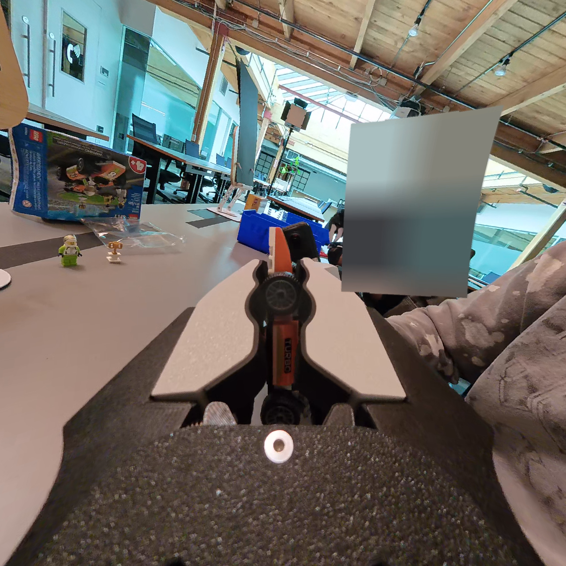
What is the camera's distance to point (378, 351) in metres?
0.076

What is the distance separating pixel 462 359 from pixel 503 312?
9.1 centimetres

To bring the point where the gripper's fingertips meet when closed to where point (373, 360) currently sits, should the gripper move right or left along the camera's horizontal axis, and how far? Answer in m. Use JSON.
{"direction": "right", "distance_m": 0.029}

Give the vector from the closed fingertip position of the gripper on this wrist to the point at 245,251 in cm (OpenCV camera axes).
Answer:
(-11.5, -8.6, 58.6)

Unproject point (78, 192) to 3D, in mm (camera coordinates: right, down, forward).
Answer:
(-370, -164, 431)

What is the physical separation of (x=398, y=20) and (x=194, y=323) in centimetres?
503.6

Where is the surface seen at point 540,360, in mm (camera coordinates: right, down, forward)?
(271, 81, 250)

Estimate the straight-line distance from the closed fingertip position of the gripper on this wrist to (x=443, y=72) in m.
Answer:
5.487

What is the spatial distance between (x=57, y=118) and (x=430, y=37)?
456.0 cm

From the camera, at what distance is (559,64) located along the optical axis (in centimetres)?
289.5

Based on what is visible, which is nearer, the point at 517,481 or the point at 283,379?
the point at 283,379

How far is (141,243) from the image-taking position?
0.463 m

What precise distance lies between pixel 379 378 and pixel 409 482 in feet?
0.083

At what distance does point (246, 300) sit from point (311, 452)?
59 millimetres

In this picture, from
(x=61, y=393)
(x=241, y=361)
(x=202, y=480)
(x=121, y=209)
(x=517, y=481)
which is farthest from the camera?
(x=121, y=209)

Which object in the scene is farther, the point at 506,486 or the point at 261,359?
the point at 506,486

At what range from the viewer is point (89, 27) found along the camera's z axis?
3.997m

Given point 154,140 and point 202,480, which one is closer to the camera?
point 202,480

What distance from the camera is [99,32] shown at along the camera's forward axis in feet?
13.651

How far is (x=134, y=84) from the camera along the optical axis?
4877 millimetres

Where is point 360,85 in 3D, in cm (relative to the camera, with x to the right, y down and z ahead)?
(143.6, -362.9, 437.2)

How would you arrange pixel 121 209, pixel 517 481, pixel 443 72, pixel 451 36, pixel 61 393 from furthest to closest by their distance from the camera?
pixel 443 72
pixel 451 36
pixel 121 209
pixel 517 481
pixel 61 393

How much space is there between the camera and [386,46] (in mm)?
3775

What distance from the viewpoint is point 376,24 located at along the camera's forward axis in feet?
11.304

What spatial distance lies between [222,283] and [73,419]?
161mm

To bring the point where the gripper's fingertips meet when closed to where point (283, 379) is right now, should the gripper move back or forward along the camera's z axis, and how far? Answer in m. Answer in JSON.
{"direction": "back", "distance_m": 0.023}

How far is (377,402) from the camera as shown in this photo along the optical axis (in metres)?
0.062
